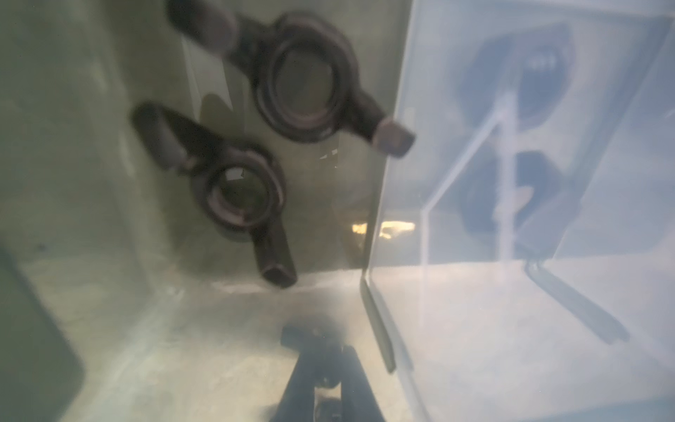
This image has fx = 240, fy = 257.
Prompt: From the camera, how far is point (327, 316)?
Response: 8.9 cm

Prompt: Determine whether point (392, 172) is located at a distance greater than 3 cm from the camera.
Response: yes

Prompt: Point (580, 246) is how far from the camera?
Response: 9.0 cm

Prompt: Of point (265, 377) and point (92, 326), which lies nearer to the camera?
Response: point (92, 326)

